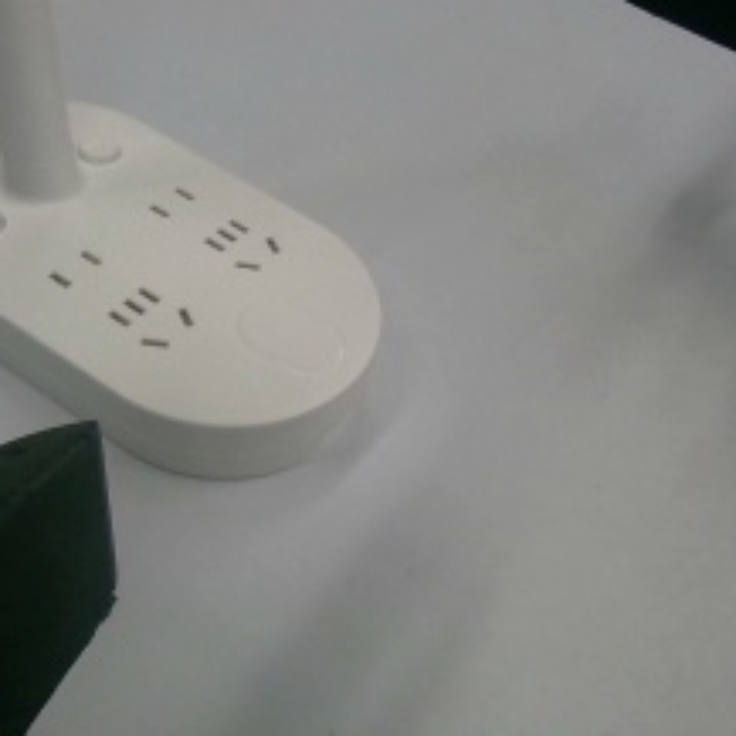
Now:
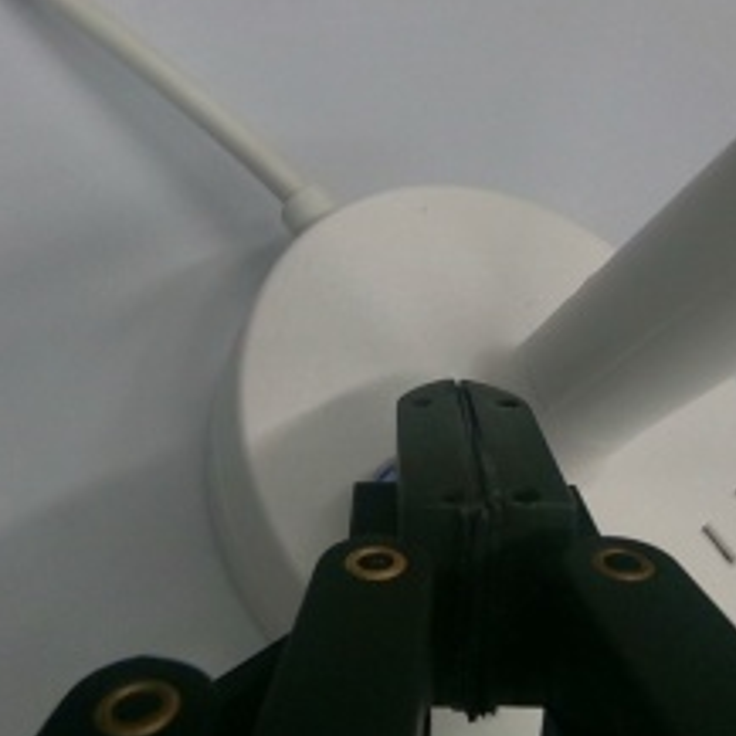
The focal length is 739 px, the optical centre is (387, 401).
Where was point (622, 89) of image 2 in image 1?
[172, 34]
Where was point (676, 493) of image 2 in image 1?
[131, 196]
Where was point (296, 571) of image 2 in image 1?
out of view
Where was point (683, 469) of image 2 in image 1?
[137, 186]
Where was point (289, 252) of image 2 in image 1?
out of view
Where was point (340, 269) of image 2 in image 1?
out of view
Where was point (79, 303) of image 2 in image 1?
out of view
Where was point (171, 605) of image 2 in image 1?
out of view
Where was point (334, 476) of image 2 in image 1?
out of view
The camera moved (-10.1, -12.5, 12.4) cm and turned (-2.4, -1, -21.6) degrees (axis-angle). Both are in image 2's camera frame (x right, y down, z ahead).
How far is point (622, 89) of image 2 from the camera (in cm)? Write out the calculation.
Match in image 1: (172, 34)
Lens distortion: small
Corrected for the turn = (172, 34) rotated by (2.4, 1, 21.6) degrees = (339, -56)
Shift in x = 339 − 622 = -283 px
Pixels from centre = 339 − 387 = -48 px
Depth = (focal length × move right − pixels from centre × move ahead) ÷ shift = (739 × (-10.1) − (-48) × 12.4) ÷ (-283) = (-7463.9 − (-595.2)) ÷ (-283) = -6868.7 ÷ (-283) = 24.3 cm
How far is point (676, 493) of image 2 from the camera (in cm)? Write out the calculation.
Match in image 1: (131, 196)
Lens distortion: small
Corrected for the turn = (131, 196) rotated by (2.4, 1, 21.6) degrees = (241, 85)
Shift in x = 241 − 676 = -435 px
Pixels from centre = 241 − 387 = -146 px
Depth = (focal length × move right − pixels from centre × move ahead) ÷ shift = (739 × (-10.1) − (-146) × 12.4) ÷ (-435) = (-7463.9 − (-1810.4)) ÷ (-435) = -5653.5 ÷ (-435) = 13.0 cm
